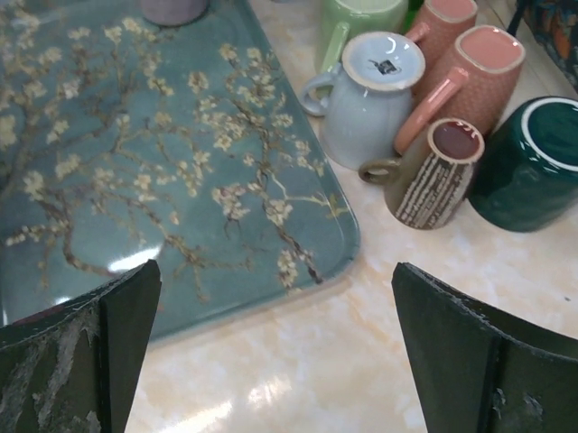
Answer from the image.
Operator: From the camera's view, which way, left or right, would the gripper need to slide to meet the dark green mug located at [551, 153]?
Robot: Right.
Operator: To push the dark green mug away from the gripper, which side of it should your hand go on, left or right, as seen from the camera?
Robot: Left.
